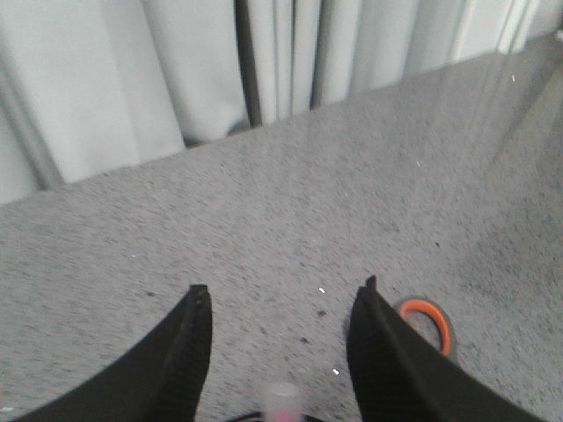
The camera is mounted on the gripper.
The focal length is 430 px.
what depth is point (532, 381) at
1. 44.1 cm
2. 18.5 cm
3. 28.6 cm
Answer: 3.
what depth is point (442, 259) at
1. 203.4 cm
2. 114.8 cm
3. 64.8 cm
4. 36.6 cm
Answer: 4.
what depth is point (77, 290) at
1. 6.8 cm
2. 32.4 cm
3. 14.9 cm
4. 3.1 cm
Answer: 2.
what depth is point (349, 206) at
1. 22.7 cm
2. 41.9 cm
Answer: 2.
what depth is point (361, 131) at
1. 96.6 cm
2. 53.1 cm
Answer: 2.
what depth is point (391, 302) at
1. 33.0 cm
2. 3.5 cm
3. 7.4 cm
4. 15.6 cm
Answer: 1.
